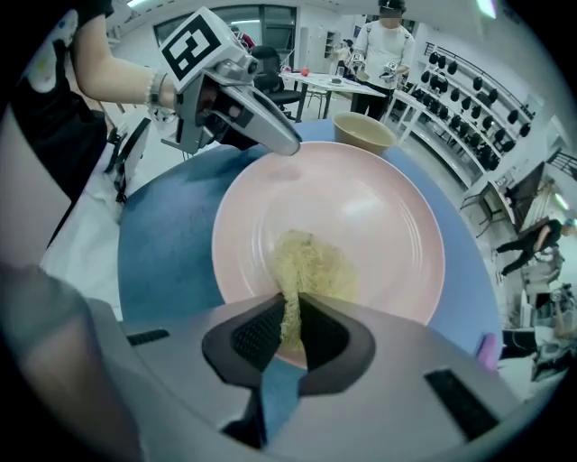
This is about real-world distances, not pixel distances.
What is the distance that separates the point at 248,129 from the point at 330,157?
0.376 ft

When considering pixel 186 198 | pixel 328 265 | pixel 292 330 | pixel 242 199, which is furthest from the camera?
pixel 186 198

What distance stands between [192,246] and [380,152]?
0.29m

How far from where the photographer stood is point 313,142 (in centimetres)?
16.7

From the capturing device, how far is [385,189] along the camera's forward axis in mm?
165

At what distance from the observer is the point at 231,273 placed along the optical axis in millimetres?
105

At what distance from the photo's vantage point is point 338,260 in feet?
0.41

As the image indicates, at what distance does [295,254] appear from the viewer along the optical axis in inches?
4.68

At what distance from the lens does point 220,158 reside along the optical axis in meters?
0.20

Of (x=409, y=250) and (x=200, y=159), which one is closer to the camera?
(x=409, y=250)

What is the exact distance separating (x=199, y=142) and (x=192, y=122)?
2.8 cm

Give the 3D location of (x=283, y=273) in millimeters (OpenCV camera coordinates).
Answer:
(-8, 40, 111)

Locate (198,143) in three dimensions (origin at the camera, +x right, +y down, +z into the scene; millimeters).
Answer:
(-116, -103, 133)

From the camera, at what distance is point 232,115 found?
0.11m

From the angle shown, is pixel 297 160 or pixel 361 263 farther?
pixel 297 160

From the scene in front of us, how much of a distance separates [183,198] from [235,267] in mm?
144

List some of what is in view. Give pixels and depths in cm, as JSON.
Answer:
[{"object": "plate", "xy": [380, 216], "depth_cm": 15.5}, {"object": "sponge", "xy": [306, 266], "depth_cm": 11.5}]

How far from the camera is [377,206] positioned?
0.16 metres
